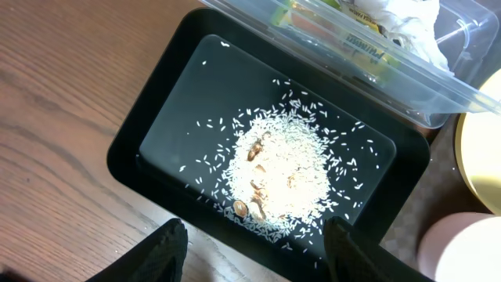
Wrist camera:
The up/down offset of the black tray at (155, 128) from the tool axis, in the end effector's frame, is 37 mm down.
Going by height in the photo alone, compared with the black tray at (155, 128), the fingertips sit lower.
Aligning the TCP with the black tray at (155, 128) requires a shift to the left.
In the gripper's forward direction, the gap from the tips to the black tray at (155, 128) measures 184 mm.
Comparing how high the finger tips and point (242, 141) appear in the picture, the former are lower.
